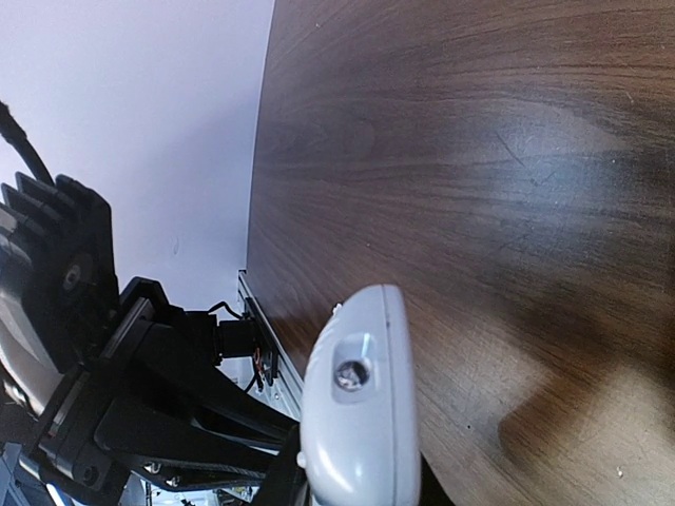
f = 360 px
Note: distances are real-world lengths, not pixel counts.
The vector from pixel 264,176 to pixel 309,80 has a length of 9 inches.
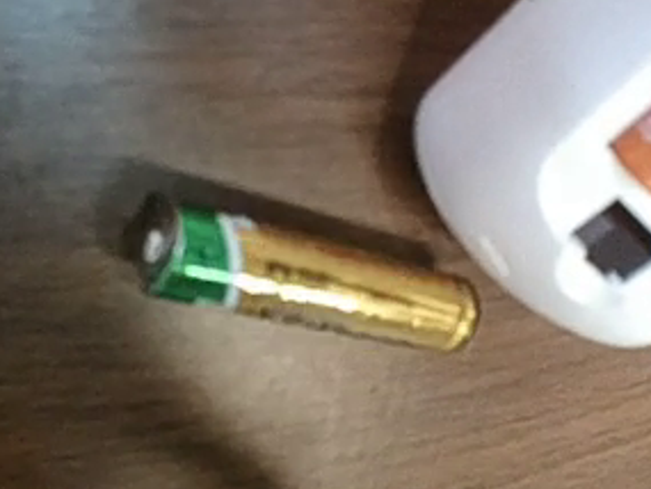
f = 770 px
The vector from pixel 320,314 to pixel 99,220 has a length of 1 inch.
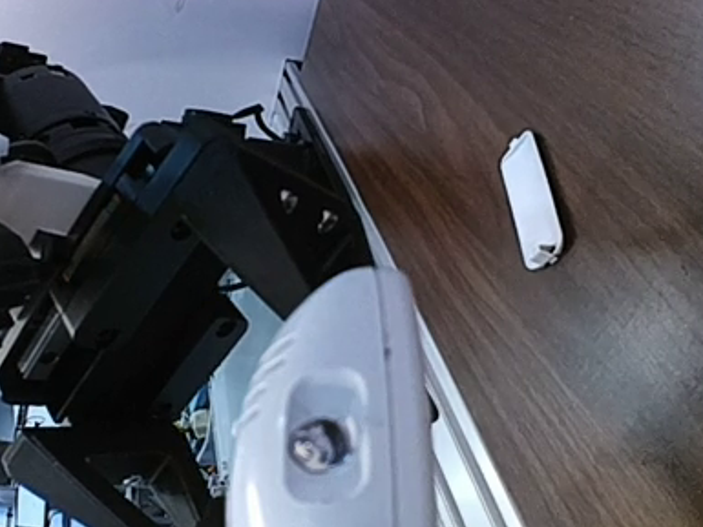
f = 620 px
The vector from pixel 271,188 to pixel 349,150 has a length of 14 inches.
